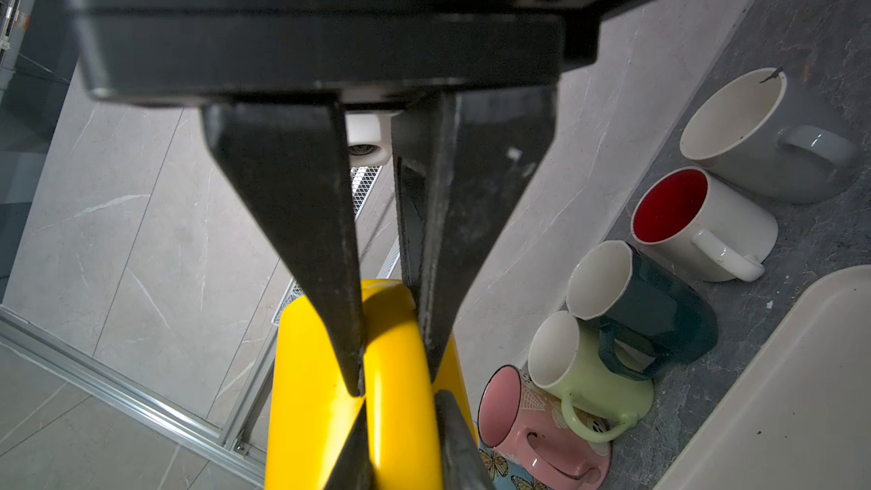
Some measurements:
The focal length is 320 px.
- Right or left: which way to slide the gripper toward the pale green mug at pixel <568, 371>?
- right
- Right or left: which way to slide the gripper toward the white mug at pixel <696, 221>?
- right
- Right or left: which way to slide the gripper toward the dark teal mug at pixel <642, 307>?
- right
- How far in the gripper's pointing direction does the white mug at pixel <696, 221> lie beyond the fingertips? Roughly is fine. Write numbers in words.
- twenty centimetres
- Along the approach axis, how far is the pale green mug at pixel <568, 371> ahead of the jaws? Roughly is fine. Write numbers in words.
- sixteen centimetres
